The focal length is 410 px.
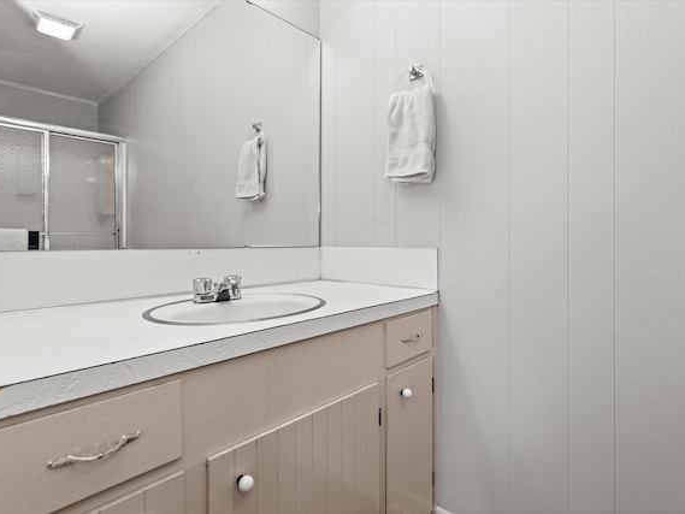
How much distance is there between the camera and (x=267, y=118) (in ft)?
5.47

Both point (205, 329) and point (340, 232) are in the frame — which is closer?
point (205, 329)

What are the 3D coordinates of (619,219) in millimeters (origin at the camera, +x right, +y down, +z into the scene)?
(738, -100, 1114)

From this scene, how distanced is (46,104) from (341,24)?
3.90 feet

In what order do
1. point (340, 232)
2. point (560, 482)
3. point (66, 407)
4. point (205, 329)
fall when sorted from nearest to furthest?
point (66, 407) < point (205, 329) < point (560, 482) < point (340, 232)

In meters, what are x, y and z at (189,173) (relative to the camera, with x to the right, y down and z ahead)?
(-0.51, -0.28, 1.36)

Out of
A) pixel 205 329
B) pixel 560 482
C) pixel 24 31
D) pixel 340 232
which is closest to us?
pixel 205 329

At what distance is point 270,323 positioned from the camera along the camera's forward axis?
2.84 ft

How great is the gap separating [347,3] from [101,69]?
3.45 feet

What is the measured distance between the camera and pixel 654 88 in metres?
1.06

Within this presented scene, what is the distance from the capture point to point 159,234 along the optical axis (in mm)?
1280

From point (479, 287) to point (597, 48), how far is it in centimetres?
74

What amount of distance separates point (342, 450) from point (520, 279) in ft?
2.41

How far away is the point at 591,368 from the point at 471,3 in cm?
120

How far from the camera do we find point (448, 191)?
4.64ft

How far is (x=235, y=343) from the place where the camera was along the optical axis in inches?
30.0

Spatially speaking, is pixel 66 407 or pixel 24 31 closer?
pixel 66 407

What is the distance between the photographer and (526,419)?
1.28 meters

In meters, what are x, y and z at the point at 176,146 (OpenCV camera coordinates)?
(-0.54, -0.36, 1.31)

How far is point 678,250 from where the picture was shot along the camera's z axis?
3.41ft

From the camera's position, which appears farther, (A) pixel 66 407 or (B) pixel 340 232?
(B) pixel 340 232

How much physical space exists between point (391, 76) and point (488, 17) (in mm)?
369

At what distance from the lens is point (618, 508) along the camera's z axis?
114cm
